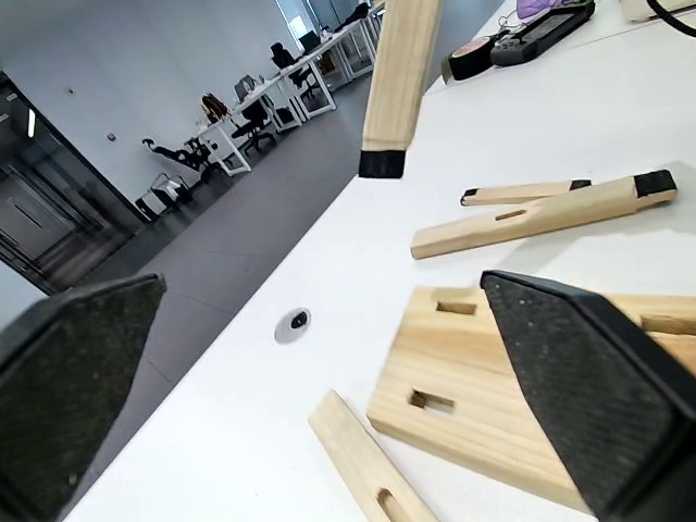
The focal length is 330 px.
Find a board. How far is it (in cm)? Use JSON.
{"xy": [617, 198], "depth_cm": 29.7}
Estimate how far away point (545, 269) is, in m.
0.308
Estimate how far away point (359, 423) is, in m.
0.274
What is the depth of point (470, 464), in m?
0.214
